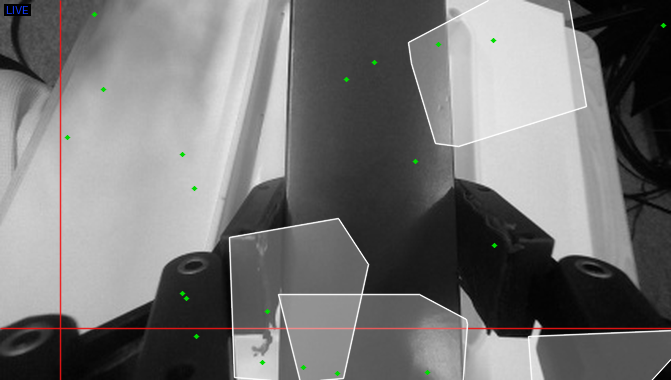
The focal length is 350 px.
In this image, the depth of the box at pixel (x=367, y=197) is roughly 85 millimeters.
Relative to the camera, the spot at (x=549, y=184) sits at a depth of 358 millimeters.
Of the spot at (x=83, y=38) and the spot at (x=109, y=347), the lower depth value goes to the spot at (x=109, y=347).
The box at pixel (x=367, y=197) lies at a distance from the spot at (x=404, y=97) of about 28 millimeters.
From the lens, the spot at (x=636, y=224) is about 1202 millimeters away.
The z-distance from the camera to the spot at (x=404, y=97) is 89 millimeters.
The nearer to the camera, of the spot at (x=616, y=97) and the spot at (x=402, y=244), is the spot at (x=402, y=244).
